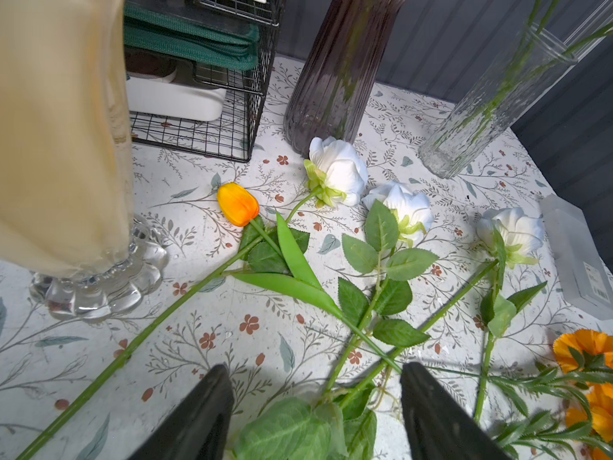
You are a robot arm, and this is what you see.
If the camera pans steadily, which direction, left or right, keeps the orange marigold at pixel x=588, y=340 in view the longest? right
Seen from the camera, does reaching the orange bud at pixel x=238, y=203 from its right put the hand between the orange marigold and the orange bud? yes
If the gripper ignored the item closer to the image's top edge, which of the orange marigold or the orange bud would it pick? the orange marigold
